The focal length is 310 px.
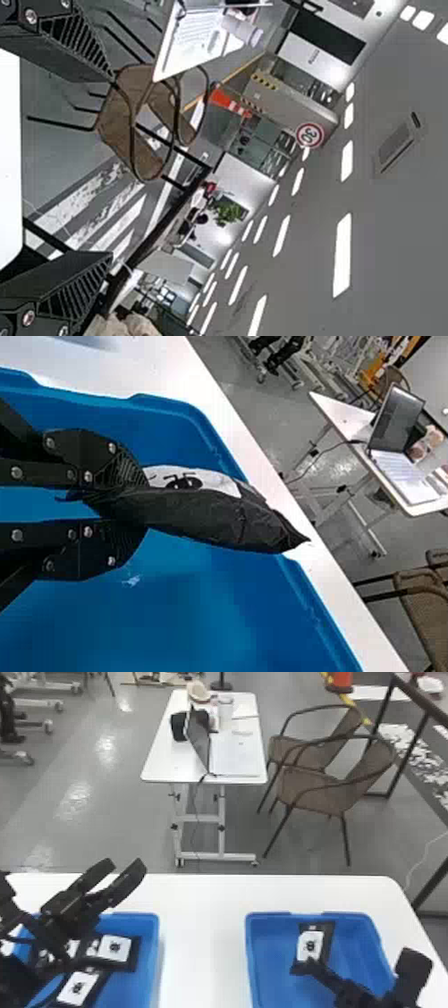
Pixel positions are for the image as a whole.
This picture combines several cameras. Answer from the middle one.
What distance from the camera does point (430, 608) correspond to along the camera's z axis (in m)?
1.20

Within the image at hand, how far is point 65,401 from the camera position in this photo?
10.00 inches

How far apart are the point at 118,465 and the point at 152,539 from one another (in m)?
0.16

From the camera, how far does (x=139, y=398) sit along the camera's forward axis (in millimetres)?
299

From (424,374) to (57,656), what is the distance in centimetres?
1012.2

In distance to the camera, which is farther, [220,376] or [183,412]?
[220,376]

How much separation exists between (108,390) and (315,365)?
4634 mm

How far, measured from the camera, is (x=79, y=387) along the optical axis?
384mm

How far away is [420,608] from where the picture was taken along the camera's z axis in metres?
1.15

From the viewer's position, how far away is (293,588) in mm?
262

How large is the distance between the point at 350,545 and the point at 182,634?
1.95 m

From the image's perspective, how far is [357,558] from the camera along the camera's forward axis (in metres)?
1.94

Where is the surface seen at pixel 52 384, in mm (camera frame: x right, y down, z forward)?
(-199, -139, 364)

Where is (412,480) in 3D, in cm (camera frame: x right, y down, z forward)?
(71.4, -8.8, 110.2)

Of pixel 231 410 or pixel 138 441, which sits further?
pixel 231 410

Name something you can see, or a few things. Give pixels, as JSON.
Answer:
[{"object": "packet", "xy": [222, 519]}]

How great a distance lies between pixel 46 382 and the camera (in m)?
0.36
